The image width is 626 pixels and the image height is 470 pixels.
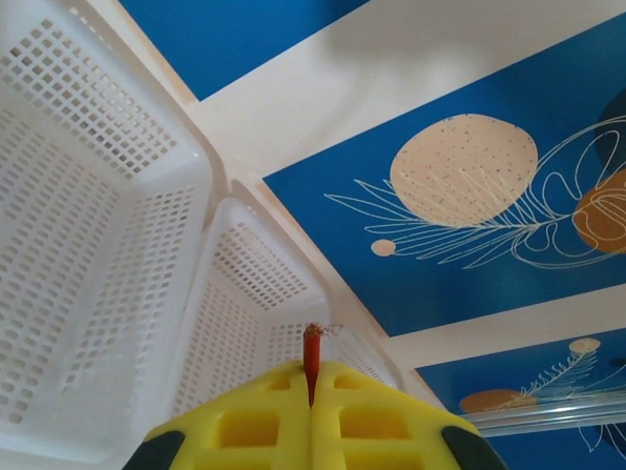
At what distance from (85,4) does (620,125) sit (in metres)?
0.574

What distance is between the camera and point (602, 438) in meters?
0.854

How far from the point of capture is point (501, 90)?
0.433m

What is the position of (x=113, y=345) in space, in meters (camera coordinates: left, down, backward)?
(0.174, 0.097, -0.358)

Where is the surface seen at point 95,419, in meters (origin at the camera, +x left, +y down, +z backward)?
(0.169, 0.142, -0.316)

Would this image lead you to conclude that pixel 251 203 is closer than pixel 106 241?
No

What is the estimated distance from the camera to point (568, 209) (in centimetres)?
53.6

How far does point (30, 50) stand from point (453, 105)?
42.2cm

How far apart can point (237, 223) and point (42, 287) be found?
22.7 cm

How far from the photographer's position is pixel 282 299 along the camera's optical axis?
63.5 centimetres

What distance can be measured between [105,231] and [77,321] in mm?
104

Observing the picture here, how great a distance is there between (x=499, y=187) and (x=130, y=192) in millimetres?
451

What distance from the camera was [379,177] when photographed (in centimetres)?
52.3

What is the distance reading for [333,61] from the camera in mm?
424

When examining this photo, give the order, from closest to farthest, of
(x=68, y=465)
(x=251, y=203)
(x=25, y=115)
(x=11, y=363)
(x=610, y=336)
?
(x=68, y=465)
(x=11, y=363)
(x=25, y=115)
(x=251, y=203)
(x=610, y=336)

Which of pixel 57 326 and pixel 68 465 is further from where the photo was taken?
pixel 57 326

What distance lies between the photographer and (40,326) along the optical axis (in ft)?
1.162

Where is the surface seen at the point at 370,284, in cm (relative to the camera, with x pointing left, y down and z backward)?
(-9.3, 8.0, -67.4)

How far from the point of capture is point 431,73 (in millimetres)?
425

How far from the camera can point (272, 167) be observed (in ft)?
1.723

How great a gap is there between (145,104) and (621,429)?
105.2 centimetres

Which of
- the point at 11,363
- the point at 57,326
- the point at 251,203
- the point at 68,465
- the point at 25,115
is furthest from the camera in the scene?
the point at 251,203

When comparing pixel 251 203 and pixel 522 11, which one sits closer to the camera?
pixel 522 11
